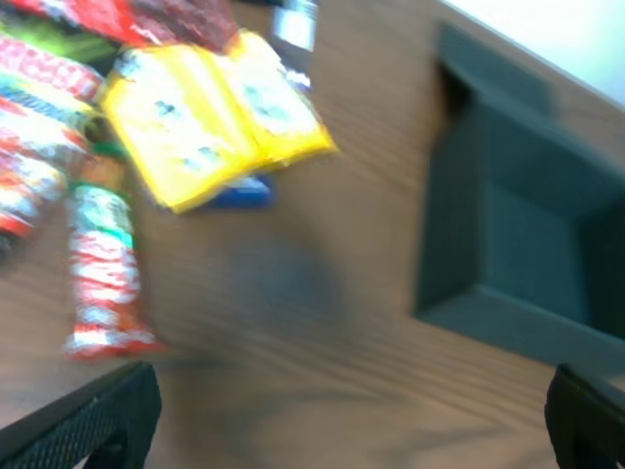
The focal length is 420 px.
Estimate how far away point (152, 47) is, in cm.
28.5
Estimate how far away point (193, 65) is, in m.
0.27
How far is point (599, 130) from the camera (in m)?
0.61
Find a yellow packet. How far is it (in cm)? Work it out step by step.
Position in the image: (168, 103)
Edges: (136, 50), (219, 190)
Size in the image = sqrt((219 - 136)^2 + (190 - 50)^2) = 163 px
True size: about 10.4 cm
Distance = focal length * true size / size in the image = 420 * 10.4 / 163 = 26.8 cm
